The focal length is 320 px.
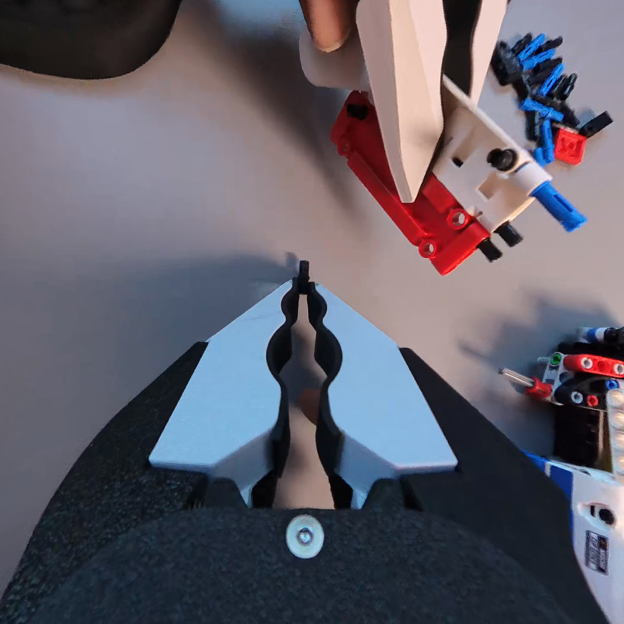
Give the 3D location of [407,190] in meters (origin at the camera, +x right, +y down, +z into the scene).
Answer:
(0.037, -0.047, 0.125)

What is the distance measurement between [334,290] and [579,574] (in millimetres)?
126

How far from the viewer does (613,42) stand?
0.662ft

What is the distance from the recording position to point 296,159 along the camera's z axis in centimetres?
16.7

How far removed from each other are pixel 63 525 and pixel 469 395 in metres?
0.163

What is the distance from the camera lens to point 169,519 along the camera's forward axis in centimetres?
5.1

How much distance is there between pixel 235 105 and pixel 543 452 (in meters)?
0.238

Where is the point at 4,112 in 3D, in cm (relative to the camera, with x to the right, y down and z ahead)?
(-14.8, -9.6, 15.1)

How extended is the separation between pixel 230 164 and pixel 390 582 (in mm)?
171

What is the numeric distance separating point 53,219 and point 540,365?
25.2 cm

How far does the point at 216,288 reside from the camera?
0.153m

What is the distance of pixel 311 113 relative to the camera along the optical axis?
171 millimetres

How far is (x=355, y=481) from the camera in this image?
0.238 ft

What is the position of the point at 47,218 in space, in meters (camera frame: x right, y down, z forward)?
(-0.125, -0.044, 0.148)

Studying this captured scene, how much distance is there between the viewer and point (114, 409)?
5.52 inches

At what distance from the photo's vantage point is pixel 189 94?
6.46 inches

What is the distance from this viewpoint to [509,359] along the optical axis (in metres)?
0.167
